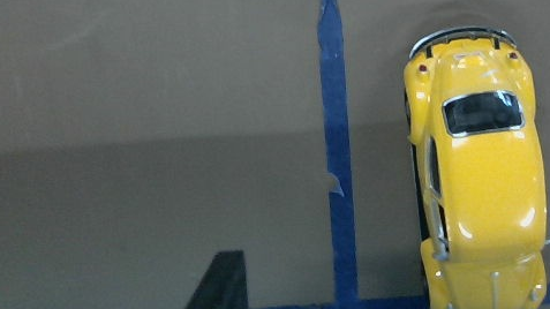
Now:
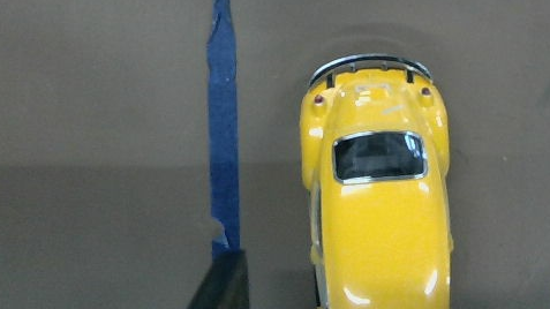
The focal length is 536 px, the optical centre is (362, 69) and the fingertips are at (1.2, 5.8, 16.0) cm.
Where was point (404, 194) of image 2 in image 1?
[505, 142]
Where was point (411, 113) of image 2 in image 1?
[503, 75]
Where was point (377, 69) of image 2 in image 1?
[467, 39]
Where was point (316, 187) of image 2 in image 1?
[428, 141]
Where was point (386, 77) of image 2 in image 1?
[478, 46]
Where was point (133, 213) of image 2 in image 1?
[262, 174]
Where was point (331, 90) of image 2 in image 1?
[430, 59]
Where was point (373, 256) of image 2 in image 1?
[483, 194]
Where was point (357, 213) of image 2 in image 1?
[467, 160]
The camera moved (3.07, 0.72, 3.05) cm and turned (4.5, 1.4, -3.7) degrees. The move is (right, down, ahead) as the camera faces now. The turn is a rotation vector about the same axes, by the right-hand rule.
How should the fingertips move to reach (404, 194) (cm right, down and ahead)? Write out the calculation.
Same point in image 1: (505, 142)
Lens distortion: small
With the camera's turn undone = (505, 142) rotated by (-4.5, -1.4, 3.7) degrees = (487, 194)
Disparity in x = 487 - 404 = 83 px
Pixels from centre = 487 - 362 = 125 px
Depth = (focal length * move right - pixels from centre * move ahead) / disparity = (536 * 3.07 - 125 * 3.05) / 83 = (1645.52 - 381.25) / 83 = 1264.27 / 83 = 15.2 cm
Right of the camera = (x - centre x) * depth / focal length = (404 - 362) * 15.2 / 536 = 1.2 cm
Down from the camera = (y - centre y) * depth / focal length = (194 - 69) * 15.2 / 536 = 3.5 cm
Offset = (right, down, depth) - fingertips = (1.2, 3.5, 15.2) - (1.2, 5.8, 16.0) = (0.0, -2.3, -0.8) cm
Between the fingers? no
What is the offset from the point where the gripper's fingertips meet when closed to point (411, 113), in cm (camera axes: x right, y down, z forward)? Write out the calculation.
Same point in image 1: (503, 75)
Lens distortion: small
With the camera's turn undone = (503, 75) rotated by (-4.5, -1.4, 3.7) degrees = (488, 126)
Disparity in x = 488 - 411 = 77 px
Pixels from centre = 488 - 362 = 126 px
Depth = (focal length * move right - pixels from centre * move ahead) / disparity = (536 * 3.07 - 126 * 3.05) / 77 = (1645.52 - 384.3) / 77 = 1261.22 / 77 = 16.4 cm
Right of the camera = (x - centre x) * depth / focal length = (411 - 362) * 16.4 / 536 = 1.5 cm
Down from the camera = (y - centre y) * depth / focal length = (113 - 69) * 16.4 / 536 = 1.3 cm
Offset = (right, down, depth) - fingertips = (1.5, 1.3, 16.4) - (1.2, 5.8, 16.0) = (0.3, -4.5, 0.4) cm
Between the fingers? no
